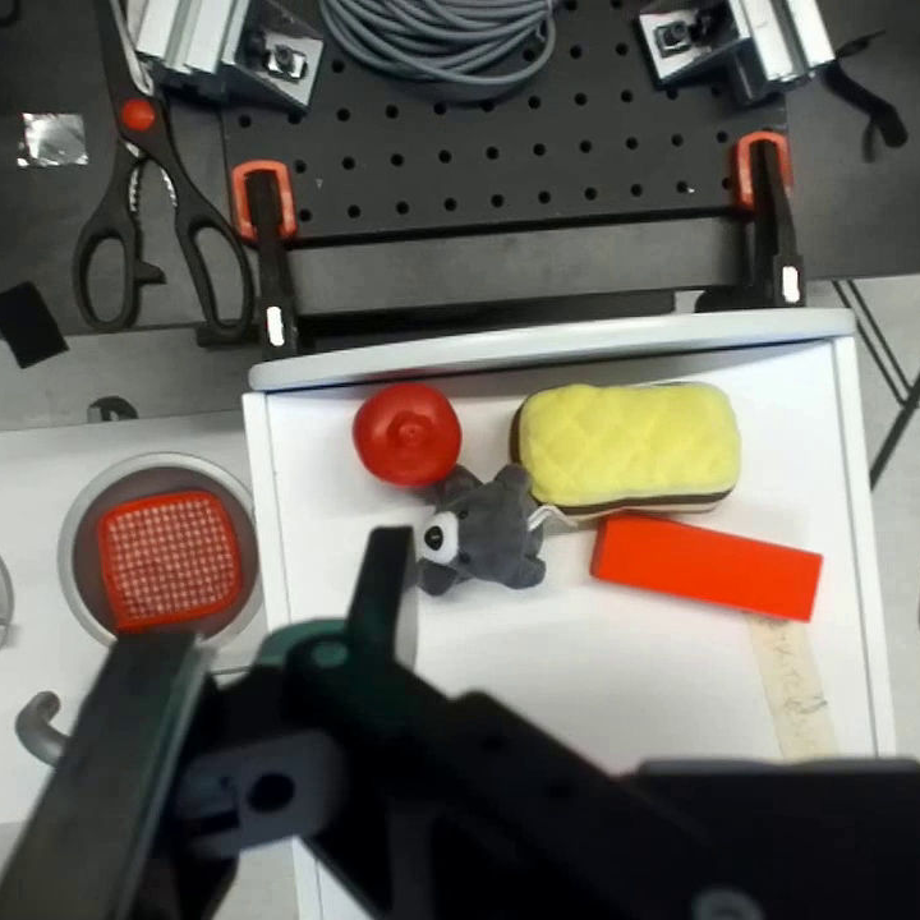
Operator: How long is the red-orange block, measured along its longest visible side? Tell me briefly.
Robot: I make the red-orange block about 9.3 centimeters.
Operator: Work out how far the grey plush is from the camera's viewpoint. Tell me briefly.
Robot: About 33.4 centimeters.
Operator: Camera-to-raised white panel range? Tell me briefly.
Robot: Roughly 33.6 centimeters from the viewpoint.
Operator: Ignore everything else; how wide is the red pepper? Tell me briefly.
Robot: 3.9 centimeters
Operator: 6 centimeters of clearance, enough for the red-orange block?
Robot: yes
Operator: The red pepper or the black table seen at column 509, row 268, which one's closer? Tell me briefly.
Robot: The red pepper is closest.
Operator: distance camera the red-orange block
Tell me briefly.
Robot: That's 38.0 centimeters.
